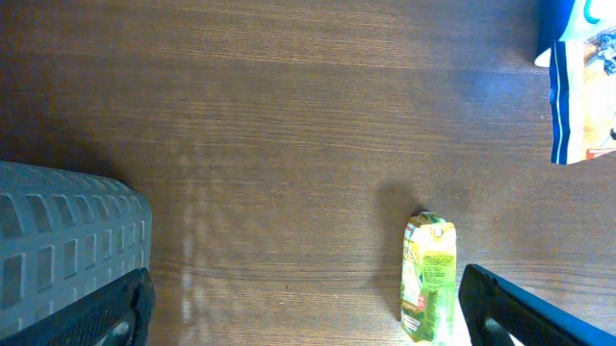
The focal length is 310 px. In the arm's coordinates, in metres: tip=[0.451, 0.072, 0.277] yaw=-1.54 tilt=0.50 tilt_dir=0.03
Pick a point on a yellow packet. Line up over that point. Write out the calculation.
Yellow packet: at (428, 259)
Where the gripper would land: (307, 211)
Error right in the picture ≈ 0.127 m
Error up in the picture ≈ -0.043 m
Picture right, in the arm's axes = (cos(yaw), sin(yaw)) = (cos(-1.54), sin(-1.54)) = (0.031, -1.000)
Picture up, in the arm's axes = (-sin(yaw), cos(yaw)) = (1.000, 0.031)
Move = error right * picture right + error up * picture up = 0.127 * (0.031, -1.000) + (-0.043) * (1.000, 0.031) = (-0.039, -0.128) m
Goal = tip + move = (0.451, 0.072) + (-0.039, -0.128) = (0.412, -0.056) m
Length of the move = sqrt((-0.039)^2 + (-0.128)^2) = 0.134 m
Lined up already (within 0.02 m)? 0.134 >= 0.02, so no
